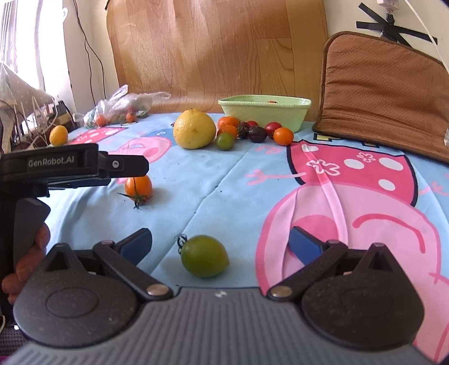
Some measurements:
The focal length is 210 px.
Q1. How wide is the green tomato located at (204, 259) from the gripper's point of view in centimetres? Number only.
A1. 2.9

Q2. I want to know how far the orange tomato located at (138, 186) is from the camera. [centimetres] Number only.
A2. 19.9

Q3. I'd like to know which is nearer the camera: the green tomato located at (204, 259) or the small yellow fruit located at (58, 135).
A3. green tomato

